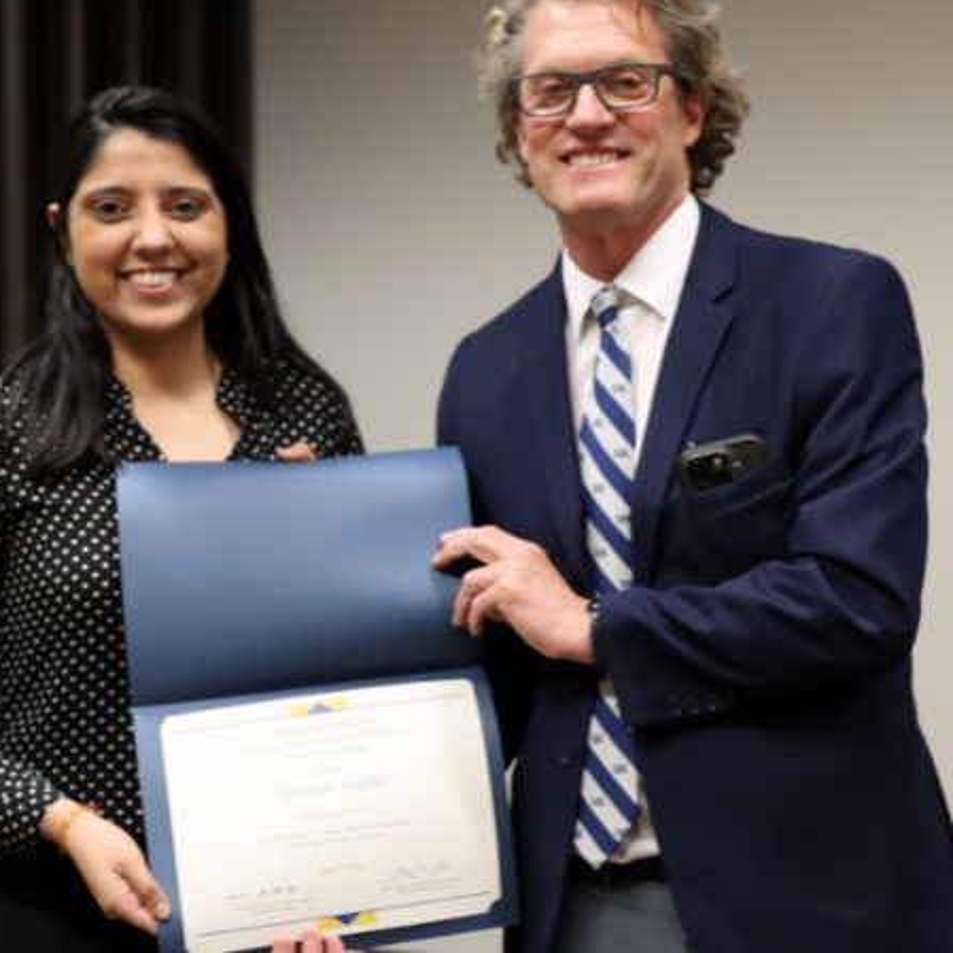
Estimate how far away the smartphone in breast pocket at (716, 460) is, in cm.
152.8
